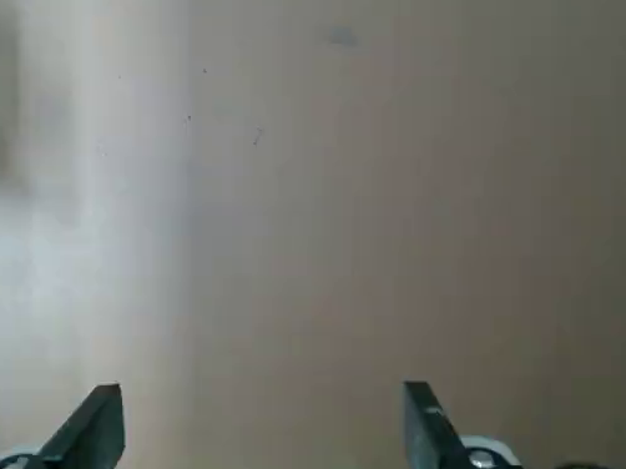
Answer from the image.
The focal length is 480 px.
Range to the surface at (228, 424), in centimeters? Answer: 65.0
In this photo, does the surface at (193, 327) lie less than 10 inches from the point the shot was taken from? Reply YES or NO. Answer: NO.
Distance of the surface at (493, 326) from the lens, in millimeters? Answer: 616
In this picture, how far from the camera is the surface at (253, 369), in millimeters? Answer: 632
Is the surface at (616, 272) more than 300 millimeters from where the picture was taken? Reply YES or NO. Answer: YES.
